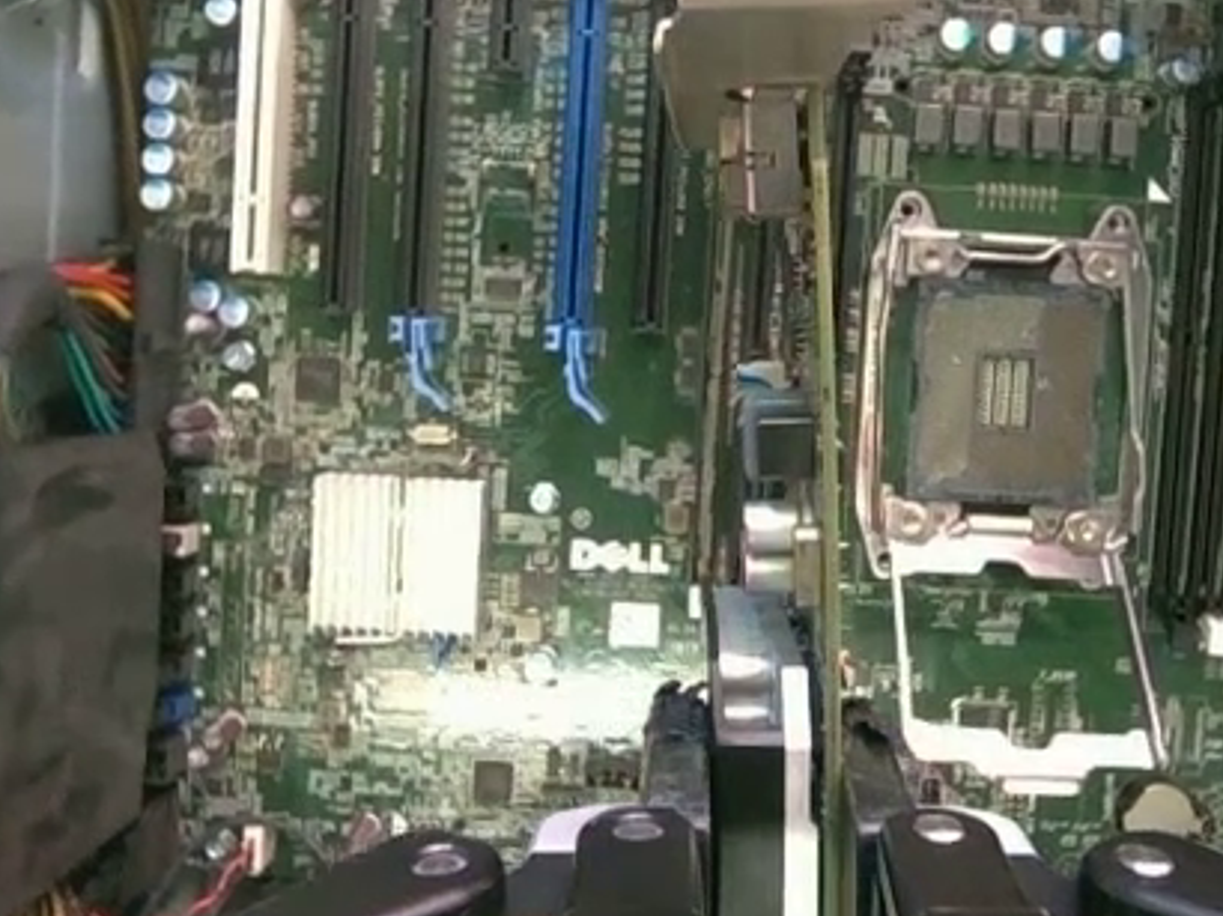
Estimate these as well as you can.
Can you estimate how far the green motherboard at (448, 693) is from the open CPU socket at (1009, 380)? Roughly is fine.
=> ~17 cm
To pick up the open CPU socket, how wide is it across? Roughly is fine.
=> ~8 cm
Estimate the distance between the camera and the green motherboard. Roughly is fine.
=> ~32 cm
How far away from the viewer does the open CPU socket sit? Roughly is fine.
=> ~31 cm
